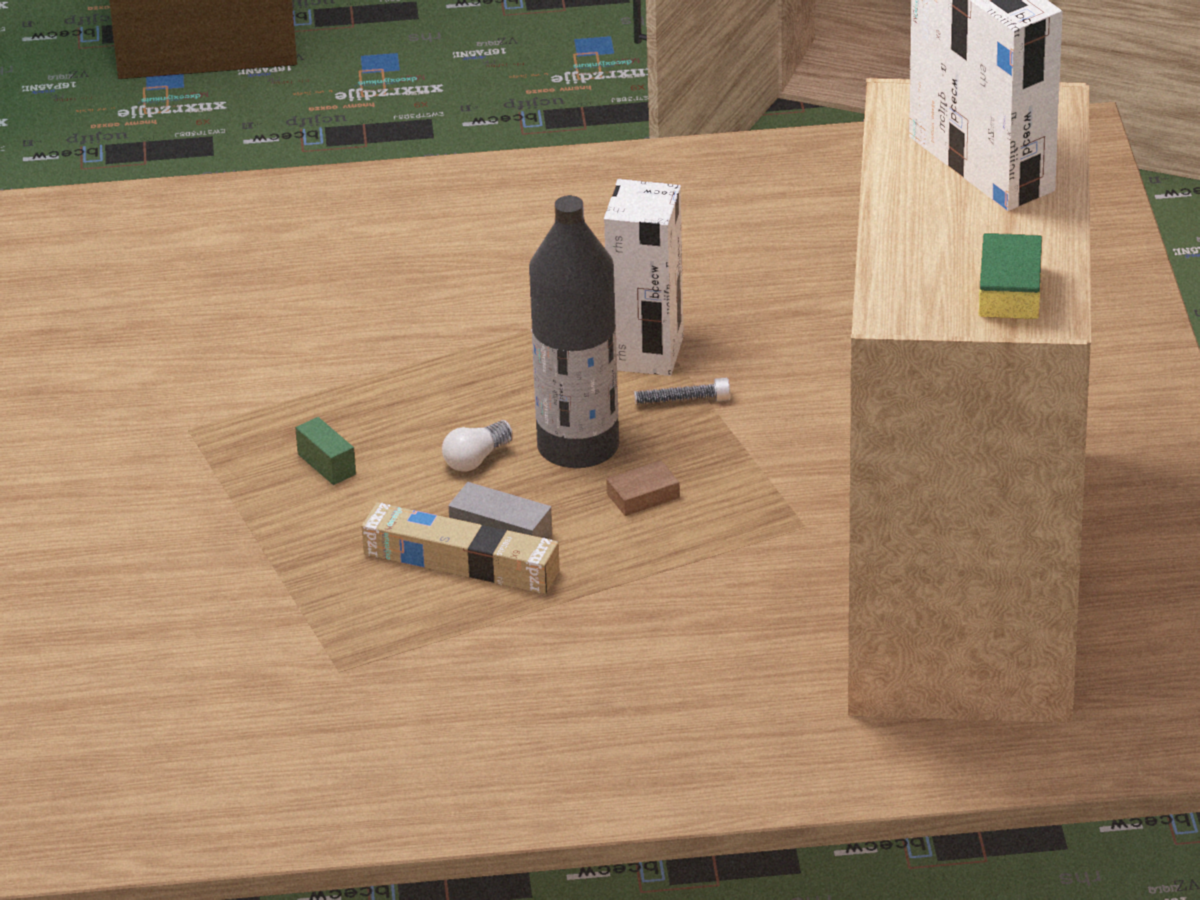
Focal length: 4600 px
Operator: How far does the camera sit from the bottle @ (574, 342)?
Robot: 476 centimeters
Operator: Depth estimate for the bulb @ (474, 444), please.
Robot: 484 centimeters
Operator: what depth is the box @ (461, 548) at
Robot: 471 centimeters
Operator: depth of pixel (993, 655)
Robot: 448 centimeters
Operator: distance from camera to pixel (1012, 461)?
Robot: 433 centimeters
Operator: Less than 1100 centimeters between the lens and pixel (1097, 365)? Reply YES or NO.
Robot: YES
